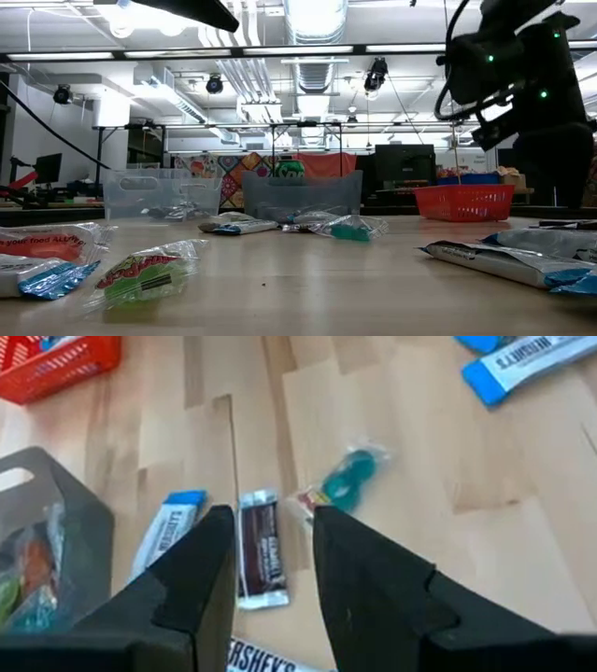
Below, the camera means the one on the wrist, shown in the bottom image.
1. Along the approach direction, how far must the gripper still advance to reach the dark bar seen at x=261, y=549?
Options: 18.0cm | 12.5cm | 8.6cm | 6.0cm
18.0cm
